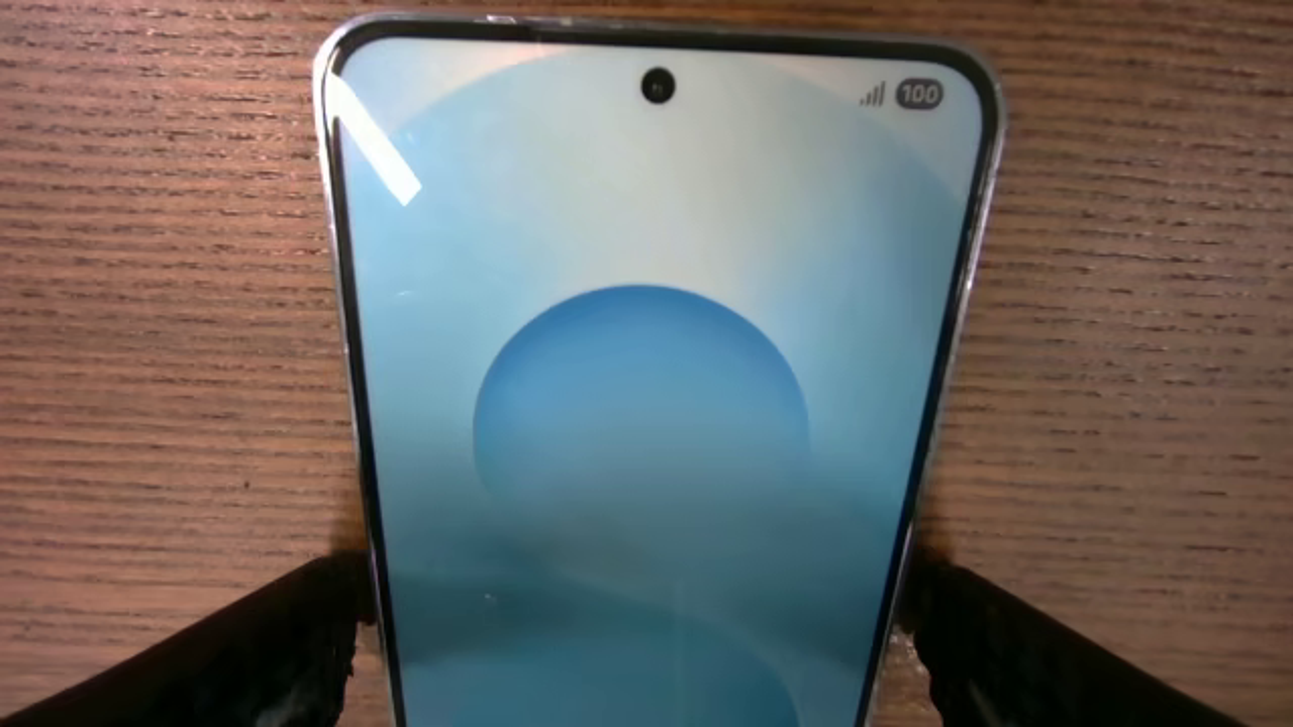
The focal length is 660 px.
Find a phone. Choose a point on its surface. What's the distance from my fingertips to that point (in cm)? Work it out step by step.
Where the fingertips would meet: pixel (641, 597), depth ≈ 9.5 cm
Phone: pixel (657, 211), depth ≈ 7.3 cm
Ahead = object depth − fingertip depth = 7.3 − 9.5 = -2.2 cm
Right of the fingertips ≈ 0.2 cm
Down from the fingertips ≈ -5.1 cm
Straight-line distance = √(ahead² + right² + down²) = √((-2.2)² + 0.2² + (-5.1)²) = 5.6 cm
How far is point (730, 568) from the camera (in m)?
0.089
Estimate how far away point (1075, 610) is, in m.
0.101
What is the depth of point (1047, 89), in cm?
7.6
